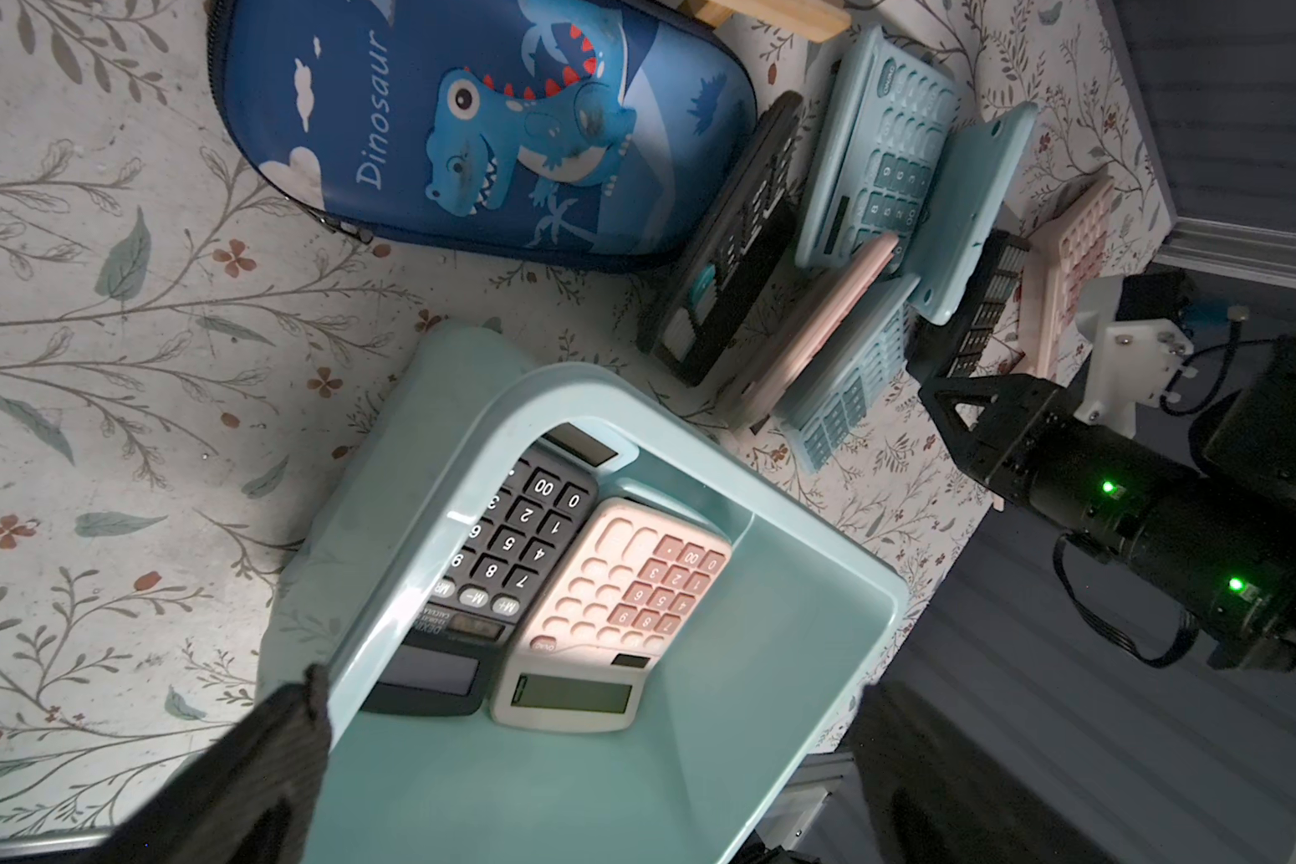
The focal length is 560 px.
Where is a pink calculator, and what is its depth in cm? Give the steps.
Position in the image: (637, 571)
Opposite edges: (544, 729), (671, 516)
Apparent span = sqrt((671 - 544)^2 + (729 - 516)^2) = 248 px
True span ≈ 14.6 cm
Distance from the camera = focal length * true span / apparent span = 560 * 14.6 / 248 = 33.0 cm
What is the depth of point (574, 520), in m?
0.312
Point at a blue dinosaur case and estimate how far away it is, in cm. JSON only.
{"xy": [476, 101], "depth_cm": 21.4}
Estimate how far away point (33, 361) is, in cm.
21.5
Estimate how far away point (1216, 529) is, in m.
0.259
